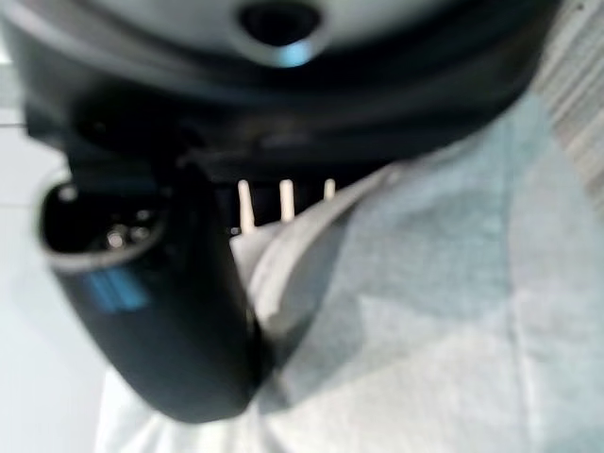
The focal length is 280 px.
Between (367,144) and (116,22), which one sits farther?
(367,144)

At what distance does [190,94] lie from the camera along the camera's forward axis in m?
0.047

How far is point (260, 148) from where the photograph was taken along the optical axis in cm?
6.2

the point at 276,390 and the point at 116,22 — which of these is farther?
the point at 276,390

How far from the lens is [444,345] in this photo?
0.082 m

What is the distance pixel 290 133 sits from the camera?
59 mm

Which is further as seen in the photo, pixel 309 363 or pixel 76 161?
pixel 309 363

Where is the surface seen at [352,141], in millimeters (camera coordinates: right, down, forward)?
(11, -21, 62)

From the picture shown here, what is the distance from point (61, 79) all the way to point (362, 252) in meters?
0.083

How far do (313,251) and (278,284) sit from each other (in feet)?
0.056

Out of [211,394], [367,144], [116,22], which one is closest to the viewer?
[116,22]

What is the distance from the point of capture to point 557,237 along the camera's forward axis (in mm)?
87

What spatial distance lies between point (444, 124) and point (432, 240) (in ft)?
0.135

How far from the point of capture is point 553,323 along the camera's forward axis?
0.079m

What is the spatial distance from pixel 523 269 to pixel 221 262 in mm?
87

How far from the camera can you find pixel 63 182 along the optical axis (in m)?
0.059

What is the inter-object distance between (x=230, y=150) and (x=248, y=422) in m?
0.091

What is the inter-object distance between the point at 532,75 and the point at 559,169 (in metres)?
0.050

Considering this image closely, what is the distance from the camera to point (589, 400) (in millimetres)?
73

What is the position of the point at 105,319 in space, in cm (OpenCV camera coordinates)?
(-4.1, 1.8, 6.1)

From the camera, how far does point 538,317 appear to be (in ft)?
0.264

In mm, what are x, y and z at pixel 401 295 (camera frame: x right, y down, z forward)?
(31, 19, 89)

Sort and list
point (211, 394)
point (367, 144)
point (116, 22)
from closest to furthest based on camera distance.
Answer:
point (116, 22)
point (367, 144)
point (211, 394)
